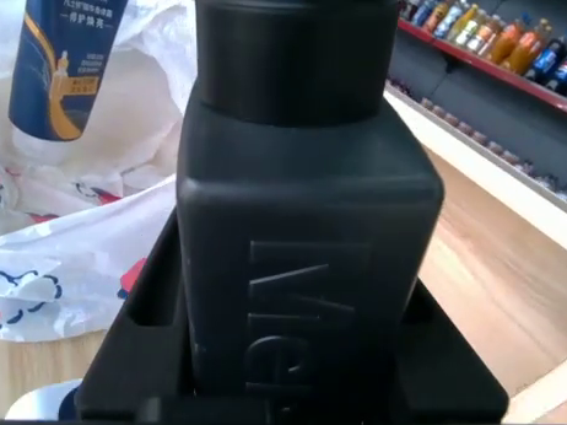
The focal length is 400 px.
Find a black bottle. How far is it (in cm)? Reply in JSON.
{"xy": [309, 183], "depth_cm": 5.4}
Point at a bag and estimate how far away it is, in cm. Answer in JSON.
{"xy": [15, 237], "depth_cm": 21.9}
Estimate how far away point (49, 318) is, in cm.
21.1
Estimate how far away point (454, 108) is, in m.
1.900
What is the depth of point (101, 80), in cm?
33.2
